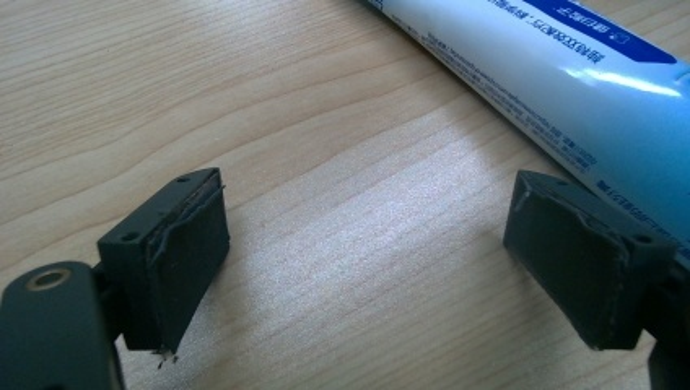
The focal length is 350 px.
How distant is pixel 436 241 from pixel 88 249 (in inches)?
3.97

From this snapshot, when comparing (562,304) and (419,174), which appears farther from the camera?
(419,174)

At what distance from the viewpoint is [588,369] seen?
3.57 inches

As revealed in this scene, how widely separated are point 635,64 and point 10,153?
186 mm

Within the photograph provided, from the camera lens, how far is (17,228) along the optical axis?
0.10 meters

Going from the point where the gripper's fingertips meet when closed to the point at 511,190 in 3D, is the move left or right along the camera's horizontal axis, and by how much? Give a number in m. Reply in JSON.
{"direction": "right", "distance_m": 0.043}

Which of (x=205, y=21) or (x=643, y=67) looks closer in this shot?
(x=643, y=67)

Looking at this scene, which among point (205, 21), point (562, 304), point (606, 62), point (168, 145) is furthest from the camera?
point (205, 21)

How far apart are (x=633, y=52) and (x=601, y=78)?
0.037 feet

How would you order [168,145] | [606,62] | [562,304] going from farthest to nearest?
[168,145]
[606,62]
[562,304]

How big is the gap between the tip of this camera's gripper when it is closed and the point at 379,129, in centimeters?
2.6

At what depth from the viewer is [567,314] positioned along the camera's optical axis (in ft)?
0.23

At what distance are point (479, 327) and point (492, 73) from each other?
0.08 m

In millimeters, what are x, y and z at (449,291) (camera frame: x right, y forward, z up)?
(29, 98, -27)

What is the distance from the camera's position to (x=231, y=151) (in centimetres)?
11.5

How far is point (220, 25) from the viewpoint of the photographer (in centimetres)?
13.9

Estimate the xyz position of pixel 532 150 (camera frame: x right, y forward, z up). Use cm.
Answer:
(6.3, 11.8, 1.5)

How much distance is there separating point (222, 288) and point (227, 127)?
0.175ft

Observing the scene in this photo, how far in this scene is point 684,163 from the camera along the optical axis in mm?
82

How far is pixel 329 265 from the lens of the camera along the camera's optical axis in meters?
0.10

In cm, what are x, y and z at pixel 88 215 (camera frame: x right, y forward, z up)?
(-7.7, 10.5, -0.6)

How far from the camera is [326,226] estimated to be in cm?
10.5

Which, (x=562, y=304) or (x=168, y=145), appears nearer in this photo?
(x=562, y=304)

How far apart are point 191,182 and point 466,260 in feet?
0.25

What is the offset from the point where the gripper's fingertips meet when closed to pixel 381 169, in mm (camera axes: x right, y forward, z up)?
(2, 2, 10)

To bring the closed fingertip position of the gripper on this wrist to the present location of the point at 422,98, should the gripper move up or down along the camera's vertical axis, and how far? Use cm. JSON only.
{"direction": "up", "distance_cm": 3.7}

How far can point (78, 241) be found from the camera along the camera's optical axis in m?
0.10
